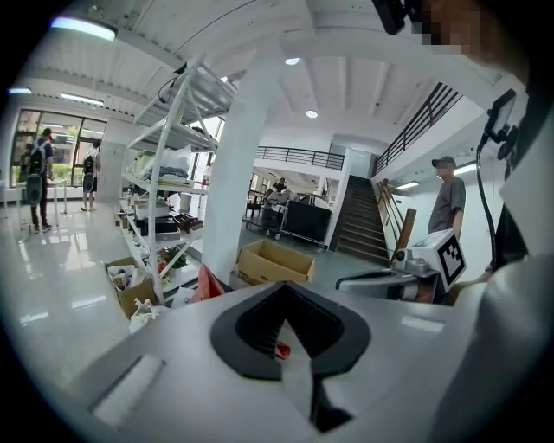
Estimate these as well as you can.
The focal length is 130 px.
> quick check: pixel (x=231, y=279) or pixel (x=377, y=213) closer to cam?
pixel (x=231, y=279)
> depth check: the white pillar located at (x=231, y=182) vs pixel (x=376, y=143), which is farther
pixel (x=376, y=143)
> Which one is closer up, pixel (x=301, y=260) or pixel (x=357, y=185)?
pixel (x=301, y=260)
